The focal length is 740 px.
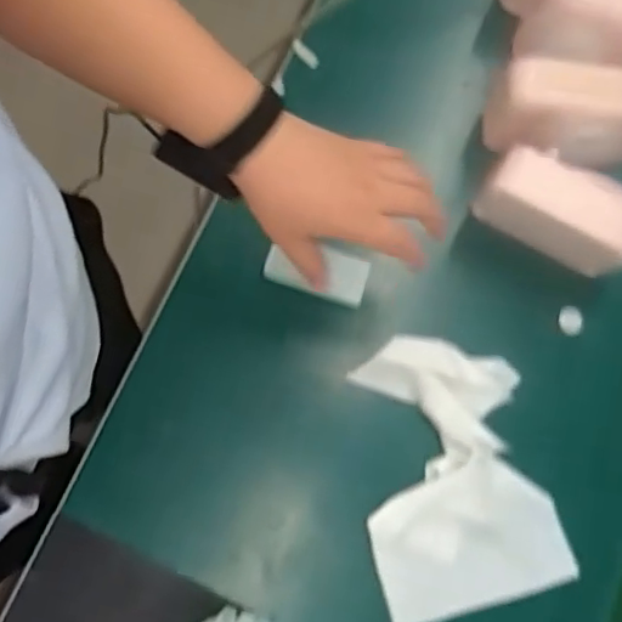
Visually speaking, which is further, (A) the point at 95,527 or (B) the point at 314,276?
(A) the point at 95,527

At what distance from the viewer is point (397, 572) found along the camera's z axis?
2.013 ft

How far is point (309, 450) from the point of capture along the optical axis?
26.38 inches

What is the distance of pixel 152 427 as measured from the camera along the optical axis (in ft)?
2.187

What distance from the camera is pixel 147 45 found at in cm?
43.7

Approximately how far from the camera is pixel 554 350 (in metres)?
0.696

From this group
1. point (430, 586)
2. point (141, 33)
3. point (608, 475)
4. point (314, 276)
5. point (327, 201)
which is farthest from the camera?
point (608, 475)

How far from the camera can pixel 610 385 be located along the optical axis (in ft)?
2.246

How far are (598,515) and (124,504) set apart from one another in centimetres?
41.6

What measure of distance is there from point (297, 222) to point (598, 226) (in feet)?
0.862

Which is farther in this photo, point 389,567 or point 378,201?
point 389,567

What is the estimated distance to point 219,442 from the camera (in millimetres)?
669

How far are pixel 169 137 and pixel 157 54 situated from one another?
66 mm

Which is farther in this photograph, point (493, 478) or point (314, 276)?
point (493, 478)

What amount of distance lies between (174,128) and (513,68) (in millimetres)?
318

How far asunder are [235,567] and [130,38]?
42.0cm

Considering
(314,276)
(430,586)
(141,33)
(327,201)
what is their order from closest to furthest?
1. (141,33)
2. (327,201)
3. (314,276)
4. (430,586)

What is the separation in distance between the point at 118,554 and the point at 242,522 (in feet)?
0.345

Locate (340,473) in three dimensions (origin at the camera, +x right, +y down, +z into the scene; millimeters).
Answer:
(25, 141, 661)

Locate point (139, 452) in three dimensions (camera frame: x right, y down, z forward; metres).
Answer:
(-0.152, 0.125, 0.653)

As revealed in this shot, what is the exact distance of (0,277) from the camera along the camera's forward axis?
0.274 meters

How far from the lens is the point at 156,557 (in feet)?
2.012

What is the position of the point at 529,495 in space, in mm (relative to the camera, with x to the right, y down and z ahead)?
(178, 150, 634)
